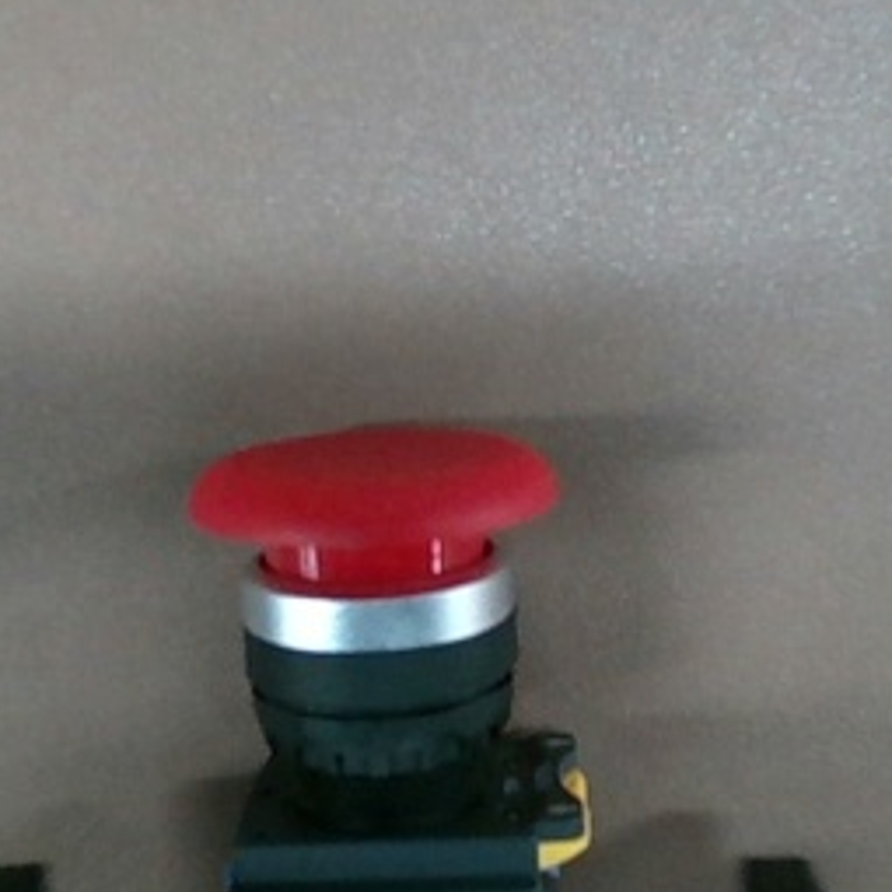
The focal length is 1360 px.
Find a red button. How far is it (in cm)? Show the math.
Position in the image: (372, 508)
Opposite edges: (198, 523), (554, 498)
Size in the image = √((554 − 198)² + (523 − 498)²) = 357 px
True size ≈ 4.0 cm
Distance = focal length × true size ÷ size in the image = 1360 × 4.0 ÷ 357 = 15.2 cm
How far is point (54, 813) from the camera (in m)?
0.170
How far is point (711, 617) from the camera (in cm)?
16.5
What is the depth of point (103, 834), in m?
0.170
